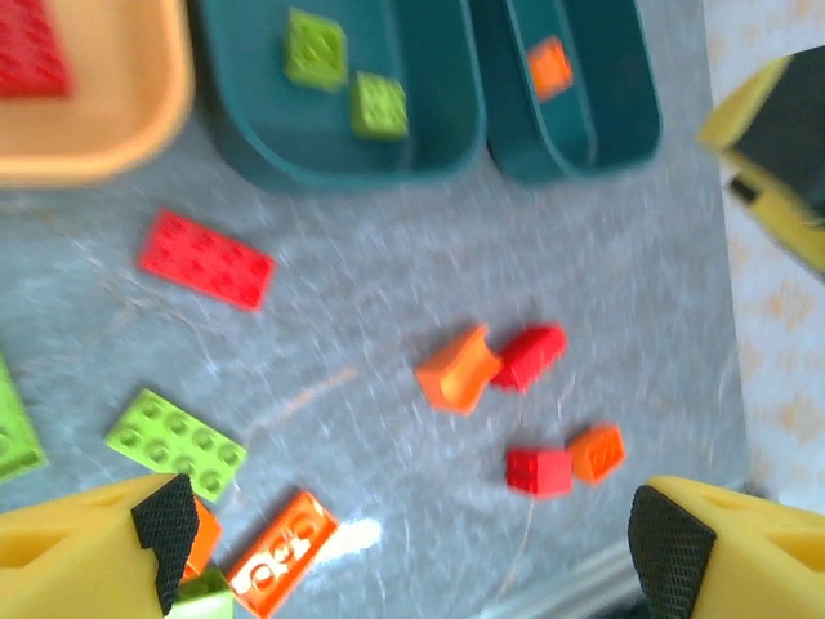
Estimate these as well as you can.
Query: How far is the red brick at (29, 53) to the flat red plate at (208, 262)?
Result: 0.12 m.
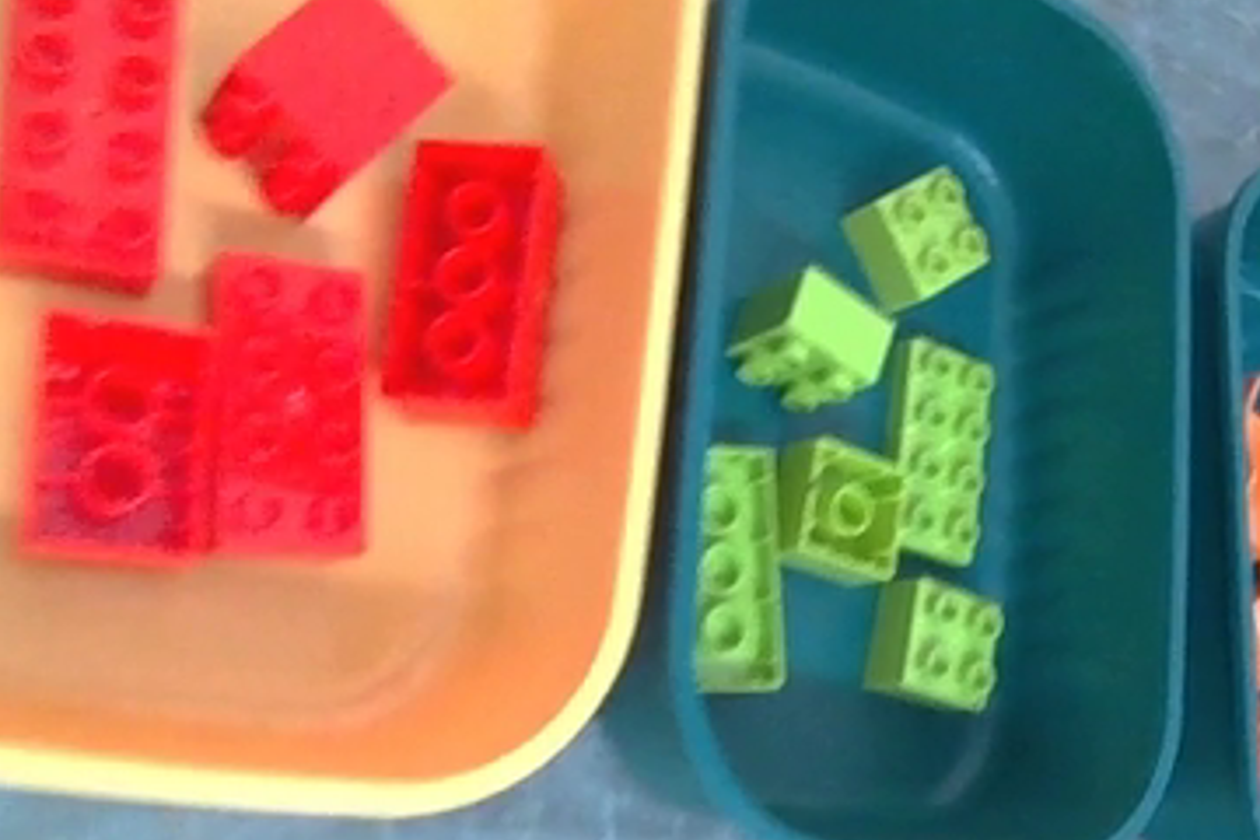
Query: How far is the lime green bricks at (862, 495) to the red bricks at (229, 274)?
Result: 0.17 m.
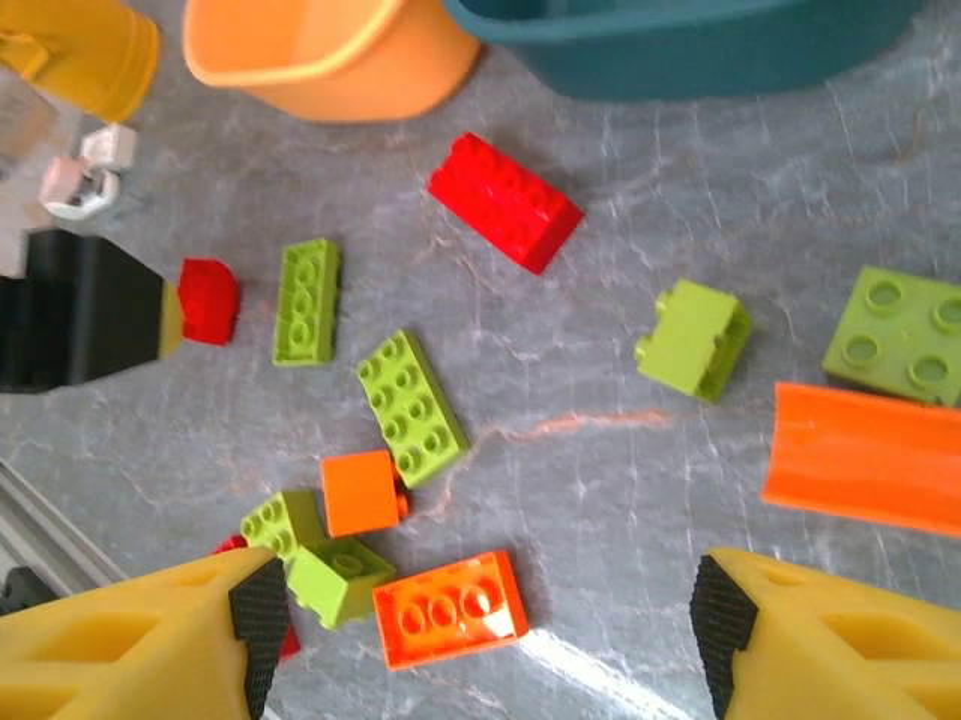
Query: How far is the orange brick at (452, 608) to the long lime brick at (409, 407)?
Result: 0.08 m.
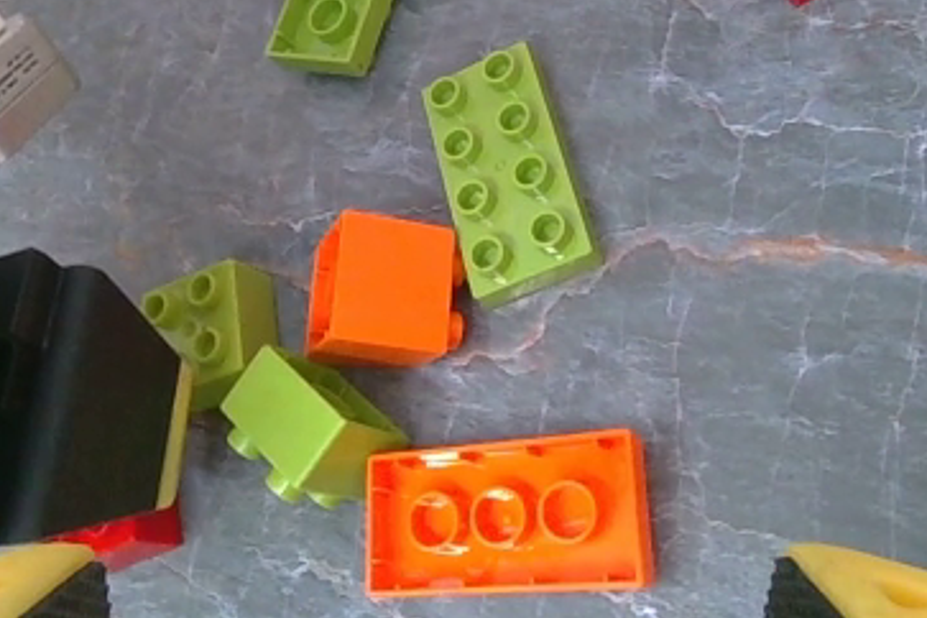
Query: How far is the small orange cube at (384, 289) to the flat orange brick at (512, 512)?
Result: 0.06 m.
